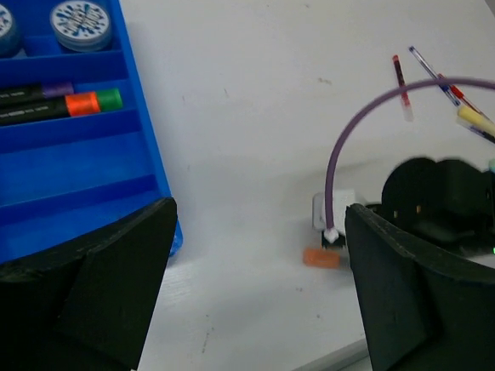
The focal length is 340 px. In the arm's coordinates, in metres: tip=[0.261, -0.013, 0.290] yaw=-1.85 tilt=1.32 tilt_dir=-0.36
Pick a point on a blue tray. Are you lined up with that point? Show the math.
Blue tray: at (76, 174)
Spot straight below the gripper: (198, 277)
Gap right in the image ≈ -0.153 m
Gap up in the image ≈ 0.108 m
Image right, in the arm's axes = (cos(yaw), sin(yaw)) = (cos(-1.85), sin(-1.85)) = (-0.276, -0.961)
Image up, in the arm's axes = (-sin(yaw), cos(yaw)) = (0.961, -0.276)
Move = gap right * image right + gap up * image up = -0.153 * (-0.276, -0.961) + 0.108 * (0.961, -0.276) = (0.146, 0.117) m
New position = tip + move = (0.261, -0.013) + (0.146, 0.117) = (0.407, 0.104) m
Length of the move = sqrt(0.146^2 + 0.117^2) = 0.187 m
Lined up (within 0.02 m)? 0.187 >= 0.02, so no
